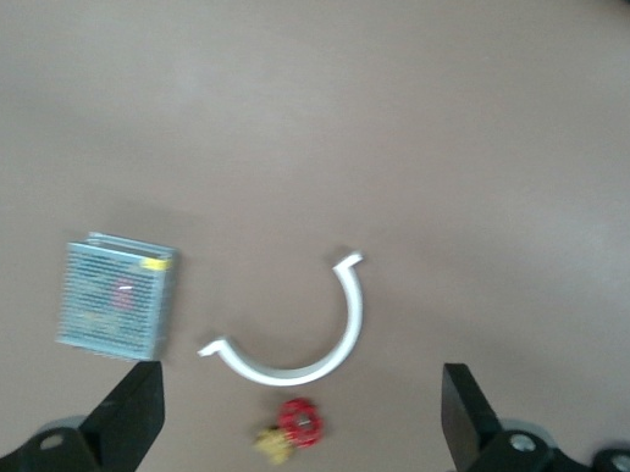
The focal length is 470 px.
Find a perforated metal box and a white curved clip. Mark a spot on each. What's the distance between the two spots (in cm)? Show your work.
Perforated metal box: at (117, 289), depth ≈ 49.0 cm
White curved clip: at (239, 362), depth ≈ 50.4 cm
Gap across the image ≈ 14.8 cm
Depth gap = 50.4 − 49.0 = 1.4 cm
Straight-line distance = √(gap across the image² + depth gap²) = √(14.8² + 1.4²) = 14.9 cm
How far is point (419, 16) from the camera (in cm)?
47.9
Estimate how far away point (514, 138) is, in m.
0.485
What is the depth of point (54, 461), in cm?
9.7
